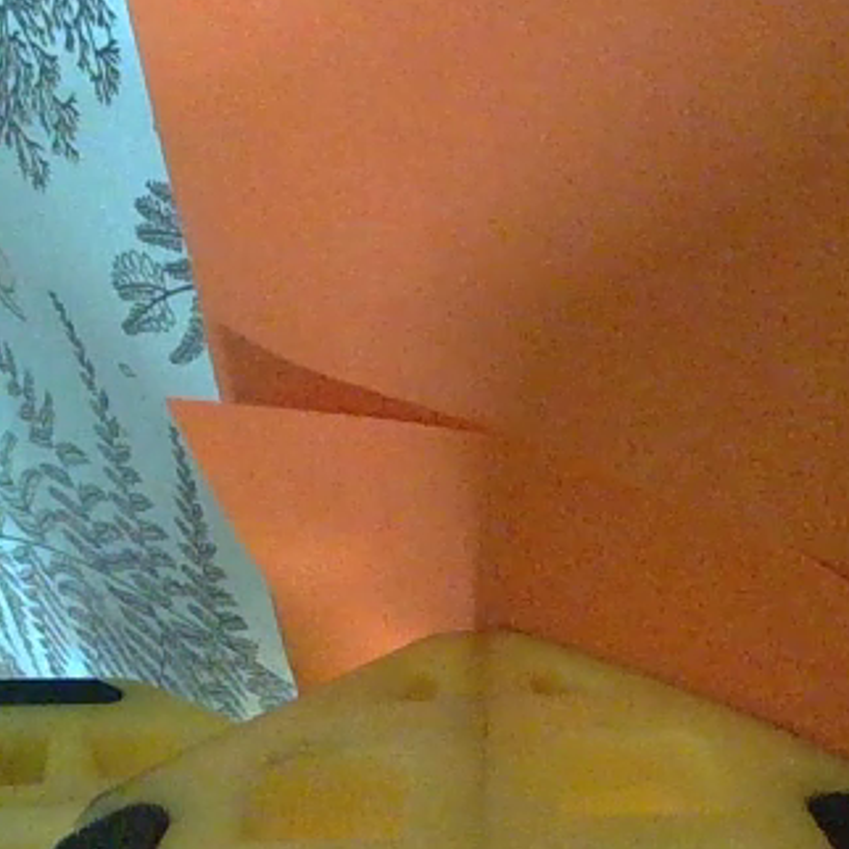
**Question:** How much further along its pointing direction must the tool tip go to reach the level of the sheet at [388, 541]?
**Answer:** 10mm

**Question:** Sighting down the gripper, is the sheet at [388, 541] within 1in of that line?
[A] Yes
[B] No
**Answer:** A

